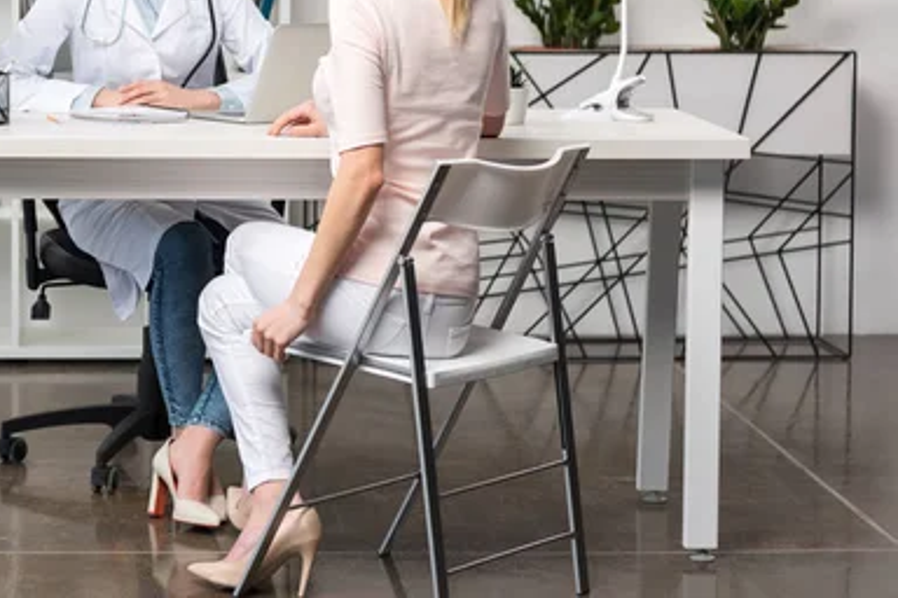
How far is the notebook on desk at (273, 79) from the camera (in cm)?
366.4
